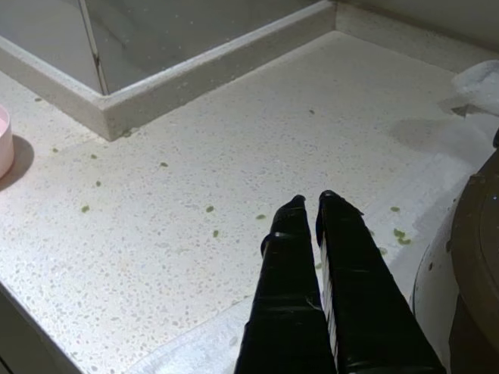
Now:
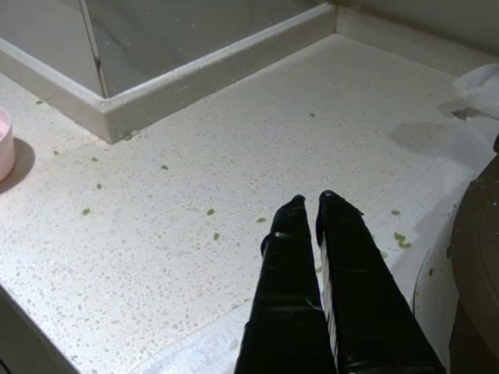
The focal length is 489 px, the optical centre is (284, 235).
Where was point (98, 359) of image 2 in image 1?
[98, 356]
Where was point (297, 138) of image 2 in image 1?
[297, 135]
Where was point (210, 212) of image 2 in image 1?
[210, 209]
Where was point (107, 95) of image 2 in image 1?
[106, 92]
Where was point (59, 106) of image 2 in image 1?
[58, 103]
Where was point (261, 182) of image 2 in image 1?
[261, 179]
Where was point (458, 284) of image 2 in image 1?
[458, 278]
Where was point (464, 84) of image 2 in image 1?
[463, 81]
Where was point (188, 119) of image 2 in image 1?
[188, 116]
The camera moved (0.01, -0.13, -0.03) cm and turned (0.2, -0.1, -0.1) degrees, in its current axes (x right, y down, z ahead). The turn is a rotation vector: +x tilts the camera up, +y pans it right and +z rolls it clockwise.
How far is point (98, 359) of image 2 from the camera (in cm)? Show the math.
In image 1: (98, 356)
Lens distortion: small
With the camera's turn undone = (98, 356) rotated by (-0.2, 0.1, 0.1) degrees = (99, 357)
Parallax in y = 357 - 359 = -2 px, too small to triangulate
Estimated depth: about 34.6 cm
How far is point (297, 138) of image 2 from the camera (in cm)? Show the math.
In image 1: (297, 135)
Lens distortion: small
With the camera's turn undone = (297, 135) rotated by (-0.2, 0.1, 0.1) degrees = (298, 137)
Parallax in x = 298 - 297 = 1 px, too small to triangulate
Estimated depth: about 54.1 cm
